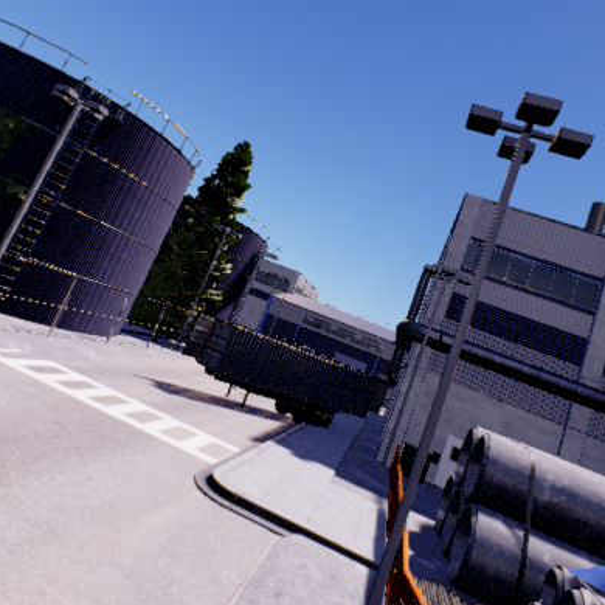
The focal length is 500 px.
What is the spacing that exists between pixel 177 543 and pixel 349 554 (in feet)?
14.5

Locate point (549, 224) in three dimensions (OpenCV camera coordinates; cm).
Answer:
(1357, -435, 2632)

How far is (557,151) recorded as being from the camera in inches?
391

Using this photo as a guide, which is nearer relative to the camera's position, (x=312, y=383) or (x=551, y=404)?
(x=551, y=404)

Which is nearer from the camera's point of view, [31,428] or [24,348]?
[31,428]

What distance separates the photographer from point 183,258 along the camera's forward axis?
40.0 meters

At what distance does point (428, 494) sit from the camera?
77.1ft

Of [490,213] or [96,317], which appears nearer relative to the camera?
[490,213]

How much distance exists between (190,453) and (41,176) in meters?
12.8

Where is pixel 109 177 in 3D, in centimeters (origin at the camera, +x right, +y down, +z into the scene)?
(-1059, -698, 2704)

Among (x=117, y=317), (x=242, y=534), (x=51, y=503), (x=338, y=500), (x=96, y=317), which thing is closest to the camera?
(x=51, y=503)

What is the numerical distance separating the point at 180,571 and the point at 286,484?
663cm

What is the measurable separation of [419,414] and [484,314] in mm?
6275

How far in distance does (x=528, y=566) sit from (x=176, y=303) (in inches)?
1265

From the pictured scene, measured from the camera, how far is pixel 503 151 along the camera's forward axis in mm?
10772

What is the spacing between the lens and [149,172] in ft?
95.2

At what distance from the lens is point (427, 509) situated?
805 inches

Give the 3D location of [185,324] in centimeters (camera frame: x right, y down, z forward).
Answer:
(-890, 149, 3905)

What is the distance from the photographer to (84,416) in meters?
15.3

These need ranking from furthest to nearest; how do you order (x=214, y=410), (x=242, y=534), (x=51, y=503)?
1. (x=214, y=410)
2. (x=242, y=534)
3. (x=51, y=503)

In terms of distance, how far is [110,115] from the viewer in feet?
79.7

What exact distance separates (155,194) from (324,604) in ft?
83.4

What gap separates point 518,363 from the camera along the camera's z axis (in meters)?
24.4
